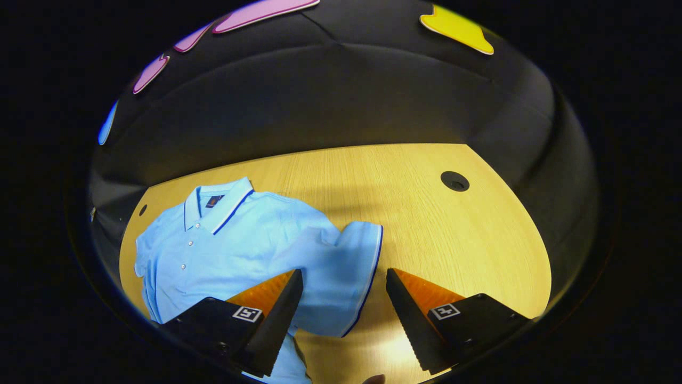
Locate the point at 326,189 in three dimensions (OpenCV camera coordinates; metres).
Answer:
(-0.023, -0.012, 0.260)

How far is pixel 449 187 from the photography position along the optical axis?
24.2 centimetres

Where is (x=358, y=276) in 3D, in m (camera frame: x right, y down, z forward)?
(0.017, 0.090, 0.152)

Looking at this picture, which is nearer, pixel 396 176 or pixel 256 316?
pixel 256 316

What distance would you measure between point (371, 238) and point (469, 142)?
38.7 centimetres

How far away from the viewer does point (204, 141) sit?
0.25 m

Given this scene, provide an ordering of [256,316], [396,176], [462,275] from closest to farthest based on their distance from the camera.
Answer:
1. [256,316]
2. [462,275]
3. [396,176]

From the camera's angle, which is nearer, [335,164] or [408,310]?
[408,310]

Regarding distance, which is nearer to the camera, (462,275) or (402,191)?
(462,275)

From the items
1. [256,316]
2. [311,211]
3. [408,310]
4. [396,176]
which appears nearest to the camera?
[256,316]

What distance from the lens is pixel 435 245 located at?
6.94 inches

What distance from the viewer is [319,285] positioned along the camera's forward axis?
0.15 meters

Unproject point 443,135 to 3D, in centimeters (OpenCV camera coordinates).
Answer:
(22.8, -15.6, 31.2)

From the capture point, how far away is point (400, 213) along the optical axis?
21.7 cm

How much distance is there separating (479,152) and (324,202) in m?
0.41

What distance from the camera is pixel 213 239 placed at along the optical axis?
0.19m

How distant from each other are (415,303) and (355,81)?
300 mm

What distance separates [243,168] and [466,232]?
428 millimetres

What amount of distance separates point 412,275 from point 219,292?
216 mm

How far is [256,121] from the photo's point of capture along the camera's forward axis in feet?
0.81

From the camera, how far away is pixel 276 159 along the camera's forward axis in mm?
337

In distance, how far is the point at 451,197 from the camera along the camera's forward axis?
22.7 cm

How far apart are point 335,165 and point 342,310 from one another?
254 mm
